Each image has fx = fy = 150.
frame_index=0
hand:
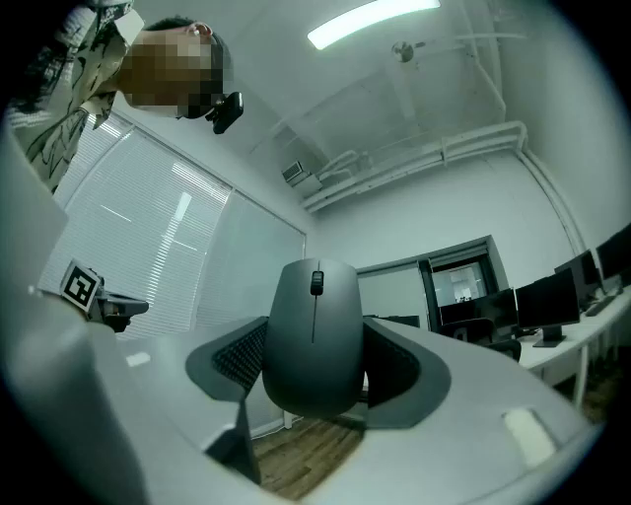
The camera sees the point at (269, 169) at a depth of 184 cm.
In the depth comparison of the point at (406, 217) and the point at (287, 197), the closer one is the point at (406, 217).
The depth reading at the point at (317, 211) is 264 cm.
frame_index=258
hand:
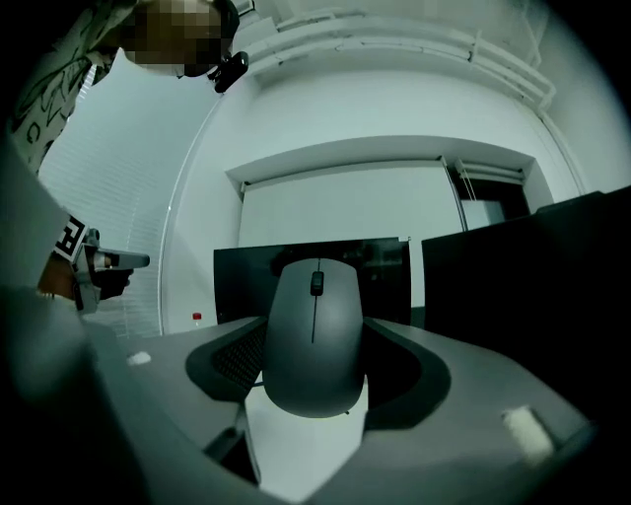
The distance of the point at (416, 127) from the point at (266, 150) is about 82 cm.
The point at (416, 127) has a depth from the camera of 55 cm.
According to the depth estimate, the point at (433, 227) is 60 cm from the camera.
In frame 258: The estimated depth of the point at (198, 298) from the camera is 62 cm.
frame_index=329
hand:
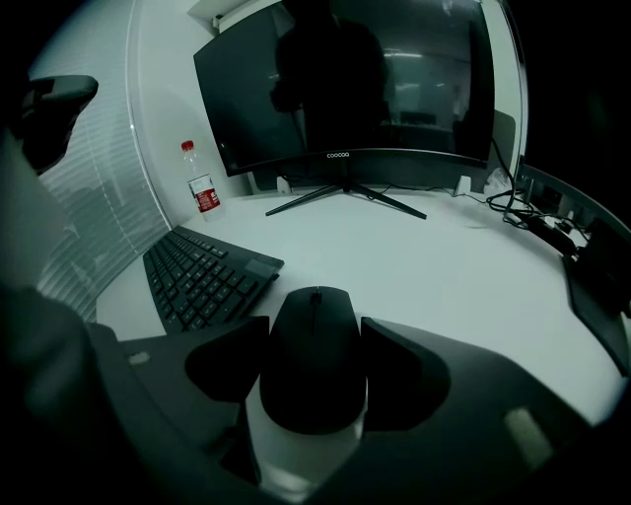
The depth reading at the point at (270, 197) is 46 cm.
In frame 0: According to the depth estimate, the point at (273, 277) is 156 cm from the camera.
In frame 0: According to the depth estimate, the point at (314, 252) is 223 cm from the camera.
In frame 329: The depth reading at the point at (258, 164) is 31 cm.
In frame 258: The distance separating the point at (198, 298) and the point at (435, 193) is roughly 133 cm.
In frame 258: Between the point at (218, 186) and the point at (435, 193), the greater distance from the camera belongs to the point at (218, 186).
